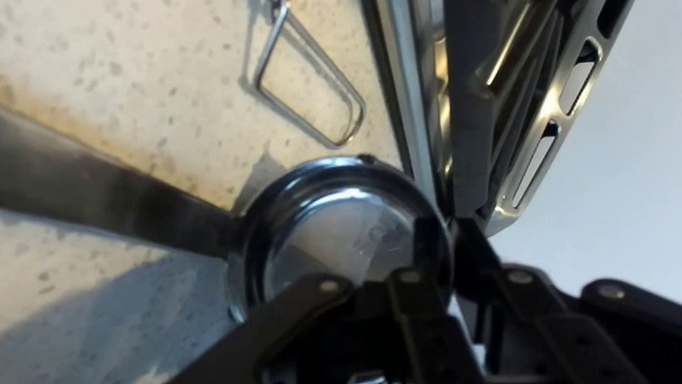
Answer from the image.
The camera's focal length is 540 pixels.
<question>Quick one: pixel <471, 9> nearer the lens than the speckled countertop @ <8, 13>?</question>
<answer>no</answer>
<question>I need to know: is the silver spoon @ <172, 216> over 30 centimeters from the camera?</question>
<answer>no</answer>
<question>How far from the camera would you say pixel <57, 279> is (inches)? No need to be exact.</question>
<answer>4 inches</answer>
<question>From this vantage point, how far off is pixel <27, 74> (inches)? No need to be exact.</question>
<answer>4 inches</answer>
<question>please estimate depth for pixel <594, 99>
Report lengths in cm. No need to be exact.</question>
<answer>53 centimeters</answer>
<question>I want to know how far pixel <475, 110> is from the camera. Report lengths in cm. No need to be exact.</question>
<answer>25 centimeters</answer>
